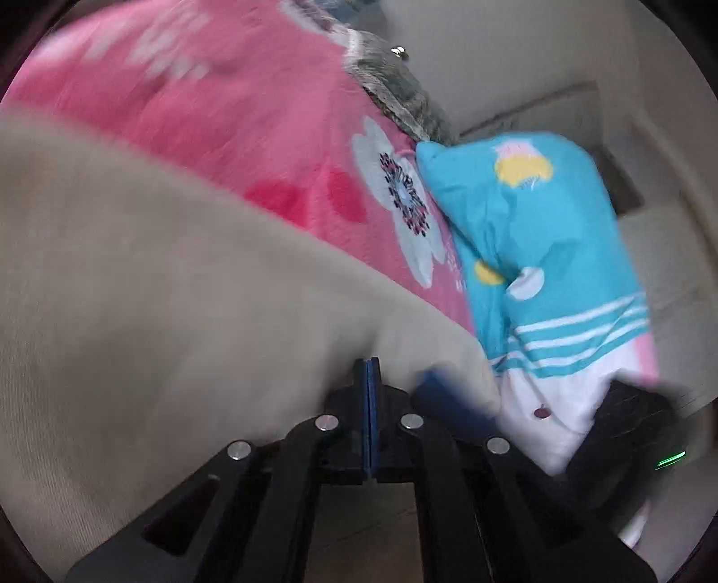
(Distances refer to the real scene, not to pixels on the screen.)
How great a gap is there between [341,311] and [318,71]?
0.285m

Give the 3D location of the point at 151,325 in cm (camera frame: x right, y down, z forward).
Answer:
(-6.2, 0.7, 6.5)

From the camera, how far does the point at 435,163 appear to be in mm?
432

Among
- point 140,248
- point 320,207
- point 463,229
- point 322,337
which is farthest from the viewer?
point 463,229

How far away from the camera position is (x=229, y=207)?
0.090m

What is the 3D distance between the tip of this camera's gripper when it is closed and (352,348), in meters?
0.013

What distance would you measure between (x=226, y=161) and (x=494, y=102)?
2.154m

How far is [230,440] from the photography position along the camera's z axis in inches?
3.08

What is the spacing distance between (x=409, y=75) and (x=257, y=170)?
0.520 m

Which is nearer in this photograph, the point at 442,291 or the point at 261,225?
the point at 261,225

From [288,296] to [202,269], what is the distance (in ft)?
0.121

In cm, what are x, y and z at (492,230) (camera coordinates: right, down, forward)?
(20.5, -10.9, 37.4)

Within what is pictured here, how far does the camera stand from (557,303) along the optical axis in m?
0.287

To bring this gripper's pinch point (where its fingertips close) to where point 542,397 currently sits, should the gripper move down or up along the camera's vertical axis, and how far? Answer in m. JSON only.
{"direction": "down", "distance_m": 0.081}

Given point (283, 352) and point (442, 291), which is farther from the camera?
point (442, 291)

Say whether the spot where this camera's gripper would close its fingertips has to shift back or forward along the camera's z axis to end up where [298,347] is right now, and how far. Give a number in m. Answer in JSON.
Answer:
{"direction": "back", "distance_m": 0.024}

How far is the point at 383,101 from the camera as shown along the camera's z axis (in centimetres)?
36.6

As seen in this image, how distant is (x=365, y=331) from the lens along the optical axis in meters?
0.136

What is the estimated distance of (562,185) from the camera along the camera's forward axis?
1.007 feet

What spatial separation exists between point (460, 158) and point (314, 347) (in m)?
0.461

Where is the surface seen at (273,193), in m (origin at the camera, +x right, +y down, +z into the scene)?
(-0.045, -0.057, 0.130)

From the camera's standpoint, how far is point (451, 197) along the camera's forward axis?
1.370 feet

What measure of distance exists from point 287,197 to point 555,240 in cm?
34.0

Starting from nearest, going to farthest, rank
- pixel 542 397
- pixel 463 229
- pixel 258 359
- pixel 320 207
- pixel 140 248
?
pixel 140 248 → pixel 258 359 → pixel 320 207 → pixel 542 397 → pixel 463 229

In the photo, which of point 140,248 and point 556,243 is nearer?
point 140,248

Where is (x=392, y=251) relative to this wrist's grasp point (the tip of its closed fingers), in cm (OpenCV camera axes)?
(2.9, -7.8, 9.9)

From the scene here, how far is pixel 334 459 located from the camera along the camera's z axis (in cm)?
6.7
